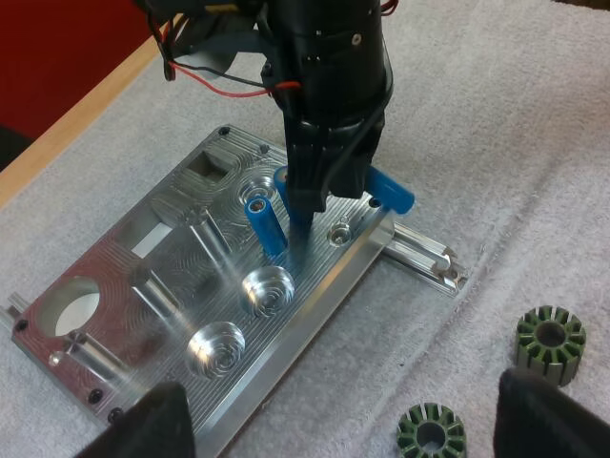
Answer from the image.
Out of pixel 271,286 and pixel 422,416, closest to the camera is pixel 422,416.
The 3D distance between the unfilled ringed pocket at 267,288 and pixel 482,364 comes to 16 cm.
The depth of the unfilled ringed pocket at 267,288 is 41 cm.
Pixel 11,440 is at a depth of 44 cm.
